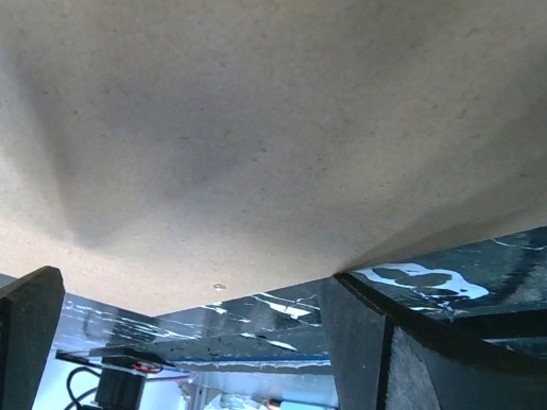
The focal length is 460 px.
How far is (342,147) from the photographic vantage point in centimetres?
8.1

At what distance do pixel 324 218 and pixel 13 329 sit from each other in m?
0.080

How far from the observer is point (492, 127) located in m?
0.073

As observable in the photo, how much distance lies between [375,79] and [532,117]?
0.024 meters

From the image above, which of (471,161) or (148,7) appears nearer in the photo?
(148,7)

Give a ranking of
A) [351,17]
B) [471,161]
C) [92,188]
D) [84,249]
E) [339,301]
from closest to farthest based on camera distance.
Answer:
[351,17], [471,161], [92,188], [339,301], [84,249]

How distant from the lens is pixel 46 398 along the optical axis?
31.21 inches

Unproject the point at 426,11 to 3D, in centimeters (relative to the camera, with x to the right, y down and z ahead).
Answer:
(1.7, -2.2, 5.6)

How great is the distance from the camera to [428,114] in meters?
0.072

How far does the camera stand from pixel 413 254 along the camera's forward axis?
12.3 centimetres

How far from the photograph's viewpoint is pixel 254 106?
7.4 cm

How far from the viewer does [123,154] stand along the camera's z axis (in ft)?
0.304

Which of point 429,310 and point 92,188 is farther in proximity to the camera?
point 429,310

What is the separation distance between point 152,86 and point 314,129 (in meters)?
0.027

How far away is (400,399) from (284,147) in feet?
0.177

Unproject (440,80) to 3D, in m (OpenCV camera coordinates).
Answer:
(0.022, -0.017, 0.065)

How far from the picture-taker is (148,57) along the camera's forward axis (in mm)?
66

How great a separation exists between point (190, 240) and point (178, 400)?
90.0 cm

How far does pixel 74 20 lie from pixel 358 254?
90mm

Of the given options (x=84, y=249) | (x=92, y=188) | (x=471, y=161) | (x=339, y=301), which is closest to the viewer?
(x=471, y=161)

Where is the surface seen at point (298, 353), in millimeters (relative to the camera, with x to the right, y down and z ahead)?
(17, 105, 328)

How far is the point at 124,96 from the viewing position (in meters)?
0.075

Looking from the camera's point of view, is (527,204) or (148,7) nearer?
(148,7)
